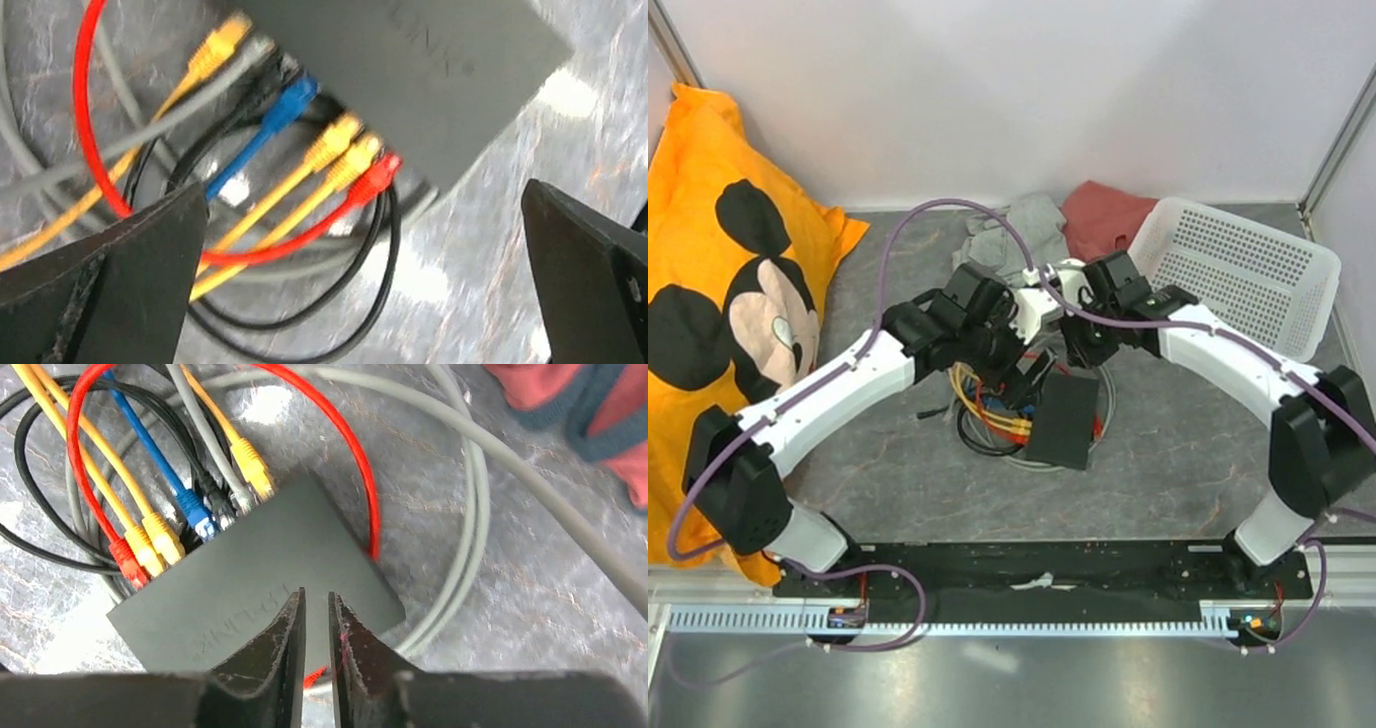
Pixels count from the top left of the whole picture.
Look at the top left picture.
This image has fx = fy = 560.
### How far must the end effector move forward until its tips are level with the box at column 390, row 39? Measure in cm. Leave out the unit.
12.4

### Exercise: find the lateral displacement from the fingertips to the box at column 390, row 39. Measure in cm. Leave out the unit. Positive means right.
1.2

